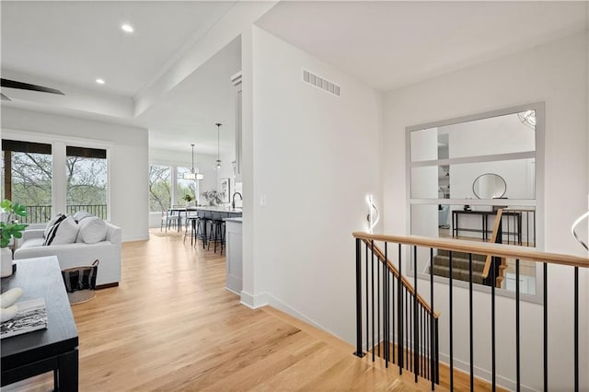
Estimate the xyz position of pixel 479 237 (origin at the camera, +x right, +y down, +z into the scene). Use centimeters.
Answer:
(262, 59, 409)

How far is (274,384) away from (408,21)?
344cm

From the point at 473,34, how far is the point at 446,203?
2240mm

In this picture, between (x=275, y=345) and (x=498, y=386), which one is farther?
(x=498, y=386)

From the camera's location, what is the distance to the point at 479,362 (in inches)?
148

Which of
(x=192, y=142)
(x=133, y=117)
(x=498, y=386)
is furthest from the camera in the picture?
(x=192, y=142)

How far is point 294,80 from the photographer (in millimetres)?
3332

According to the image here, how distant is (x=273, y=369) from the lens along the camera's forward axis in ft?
6.16

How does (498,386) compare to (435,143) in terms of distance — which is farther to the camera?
(435,143)

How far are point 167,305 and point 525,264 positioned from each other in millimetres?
4354

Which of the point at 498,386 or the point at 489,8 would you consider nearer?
the point at 489,8

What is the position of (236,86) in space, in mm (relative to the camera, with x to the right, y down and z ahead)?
(-656, -1255, 3281)

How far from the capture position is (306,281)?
3.40 m

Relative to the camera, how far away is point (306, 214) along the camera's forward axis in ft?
11.3

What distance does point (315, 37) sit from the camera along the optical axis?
3195mm

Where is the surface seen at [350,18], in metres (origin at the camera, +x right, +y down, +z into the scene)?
(0.56, -1.80, 2.92)

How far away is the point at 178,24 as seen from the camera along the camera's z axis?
3562 mm

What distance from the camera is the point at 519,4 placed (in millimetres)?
2734

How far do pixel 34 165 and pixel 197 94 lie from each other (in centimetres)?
393

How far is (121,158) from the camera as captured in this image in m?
6.90

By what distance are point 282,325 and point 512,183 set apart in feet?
11.4

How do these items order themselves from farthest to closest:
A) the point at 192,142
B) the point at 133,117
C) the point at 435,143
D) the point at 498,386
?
the point at 192,142, the point at 133,117, the point at 435,143, the point at 498,386

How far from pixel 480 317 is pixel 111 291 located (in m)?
4.67
